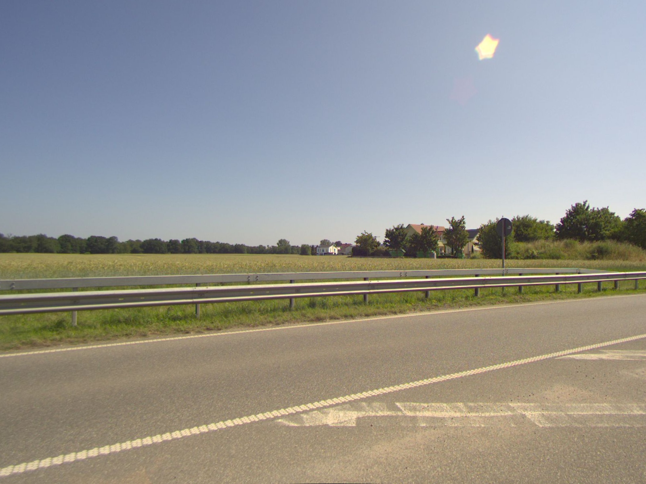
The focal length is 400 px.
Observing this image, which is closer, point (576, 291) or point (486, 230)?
point (576, 291)

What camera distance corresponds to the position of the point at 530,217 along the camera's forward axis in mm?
76127

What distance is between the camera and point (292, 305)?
8.62 metres

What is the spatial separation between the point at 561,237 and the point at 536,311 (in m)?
61.6

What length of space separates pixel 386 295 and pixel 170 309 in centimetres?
523

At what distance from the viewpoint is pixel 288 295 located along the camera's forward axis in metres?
8.73

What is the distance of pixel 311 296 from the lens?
30.7 ft

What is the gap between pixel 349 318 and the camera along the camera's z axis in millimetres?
8131

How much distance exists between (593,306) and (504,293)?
2.29 metres

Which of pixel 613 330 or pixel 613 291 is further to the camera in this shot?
pixel 613 291

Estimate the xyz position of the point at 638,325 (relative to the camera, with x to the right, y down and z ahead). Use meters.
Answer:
(6.04, 1.54, 7.39)

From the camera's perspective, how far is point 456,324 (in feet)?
24.3

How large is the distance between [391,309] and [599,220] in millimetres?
71603

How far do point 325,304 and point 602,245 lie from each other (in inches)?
2229

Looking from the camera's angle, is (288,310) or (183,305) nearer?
(288,310)

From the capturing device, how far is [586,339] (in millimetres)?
6219

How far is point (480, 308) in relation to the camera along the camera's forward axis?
9457 millimetres

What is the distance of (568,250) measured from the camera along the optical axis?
5683cm

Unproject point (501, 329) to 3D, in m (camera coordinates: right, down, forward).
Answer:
(3.17, 1.50, 6.94)

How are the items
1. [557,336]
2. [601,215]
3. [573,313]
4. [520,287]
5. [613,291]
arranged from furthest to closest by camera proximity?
[601,215]
[613,291]
[520,287]
[573,313]
[557,336]

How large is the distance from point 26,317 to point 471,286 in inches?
428

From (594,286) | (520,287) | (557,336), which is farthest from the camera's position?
(594,286)

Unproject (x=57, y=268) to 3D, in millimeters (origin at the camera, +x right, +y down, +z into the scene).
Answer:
(-8495, 811, 13022)
